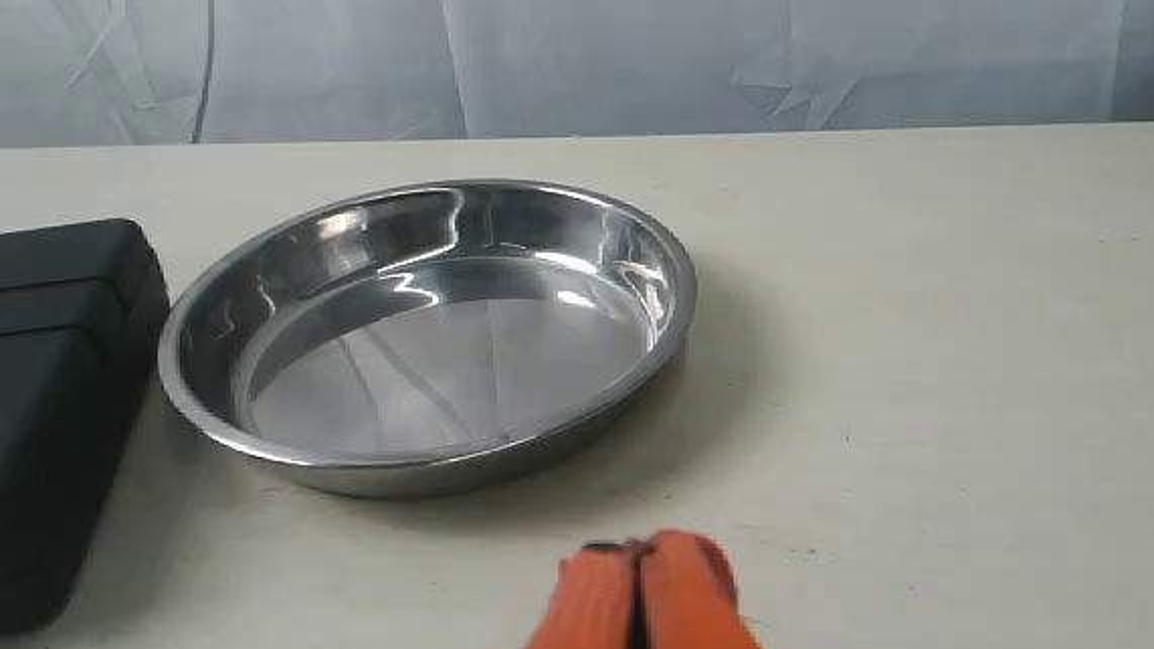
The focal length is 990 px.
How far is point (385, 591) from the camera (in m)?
0.357
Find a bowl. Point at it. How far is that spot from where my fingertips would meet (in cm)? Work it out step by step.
Where the fingertips would meet: at (639, 610), depth ~ 12.0 cm
Bowl: at (435, 326), depth ~ 50.0 cm
Forward = object depth - fingertip depth = 50.0 - 12.0 = 38.0 cm
Right of the fingertips ~ -10.4 cm
Down from the fingertips ~ -4.1 cm
Total distance = sqrt(forward**2 + right**2 + down**2) = sqrt(38.0**2 + (-10.4)**2 + (-4.1)**2) = 39.6 cm
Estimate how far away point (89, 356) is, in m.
0.412
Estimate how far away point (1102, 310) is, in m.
0.481
